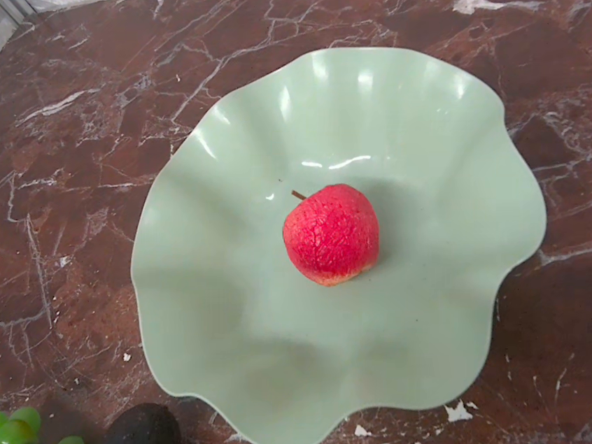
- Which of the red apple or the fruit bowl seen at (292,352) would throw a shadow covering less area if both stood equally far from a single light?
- The red apple
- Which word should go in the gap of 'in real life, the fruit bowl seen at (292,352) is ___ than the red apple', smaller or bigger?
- Bigger
